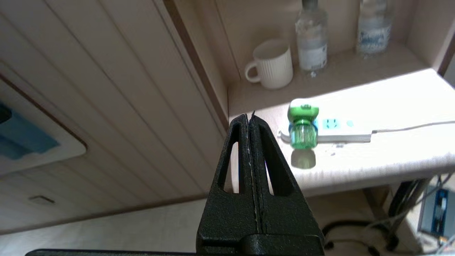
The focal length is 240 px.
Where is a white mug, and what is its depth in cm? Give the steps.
Location: (272, 62)
Edge pixels: (265, 41), (270, 88)
Apparent span = sqrt((270 - 265)^2 + (88 - 41)^2) = 47 px
Real span ≈ 12.0 cm
Depth = focal length * real span / apparent span = 240 * 12.0 / 47 = 61.3 cm
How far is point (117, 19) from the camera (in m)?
0.608
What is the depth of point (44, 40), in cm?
64.8
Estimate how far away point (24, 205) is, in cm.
150.1
